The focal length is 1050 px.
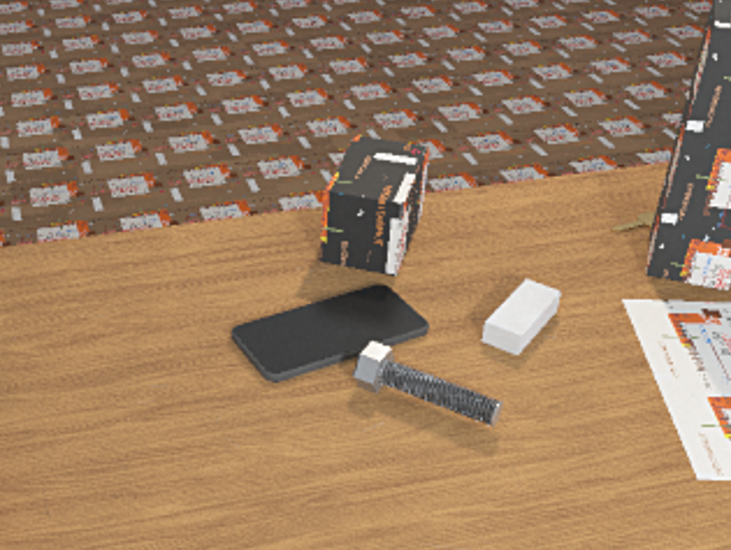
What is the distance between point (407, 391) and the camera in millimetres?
773

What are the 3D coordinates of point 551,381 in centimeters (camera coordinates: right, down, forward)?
(13.7, 8.0, 81.5)

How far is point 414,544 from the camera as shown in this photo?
667 millimetres

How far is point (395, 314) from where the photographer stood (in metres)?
0.857

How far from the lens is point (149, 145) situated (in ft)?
8.894

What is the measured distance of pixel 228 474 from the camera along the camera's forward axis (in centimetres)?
70.2

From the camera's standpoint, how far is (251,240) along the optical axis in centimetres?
95.1

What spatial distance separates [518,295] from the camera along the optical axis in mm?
871

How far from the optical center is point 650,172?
1.109 m
